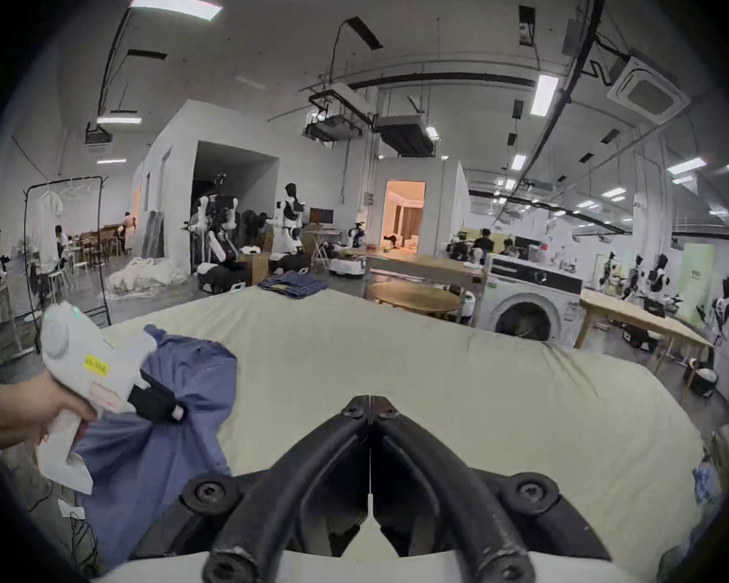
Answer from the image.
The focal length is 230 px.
So which is further, the point at column 425, row 332 or the point at column 373, row 368?
A: the point at column 425, row 332
B: the point at column 373, row 368
Answer: A
So which is further, the point at column 342, row 141 or the point at column 431, row 385?
A: the point at column 431, row 385
B: the point at column 342, row 141
Answer: B
So which is further, the point at column 516, row 400 or the point at column 218, row 145?
A: the point at column 516, row 400
B: the point at column 218, row 145
Answer: B
